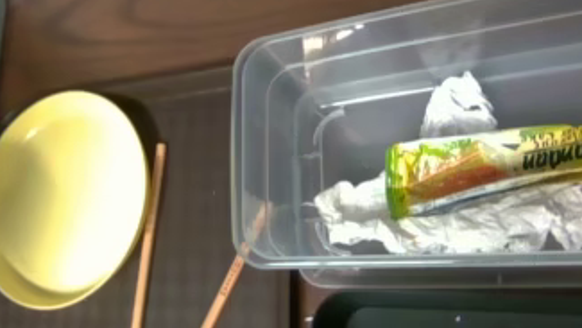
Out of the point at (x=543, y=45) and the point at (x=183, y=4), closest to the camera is the point at (x=543, y=45).
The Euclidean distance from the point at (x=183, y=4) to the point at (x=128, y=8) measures 6 cm.
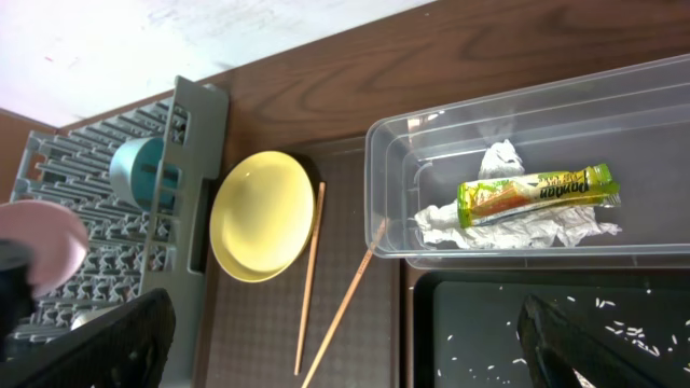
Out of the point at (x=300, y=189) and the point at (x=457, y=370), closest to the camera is the point at (x=457, y=370).
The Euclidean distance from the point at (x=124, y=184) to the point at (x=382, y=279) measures 38 cm.
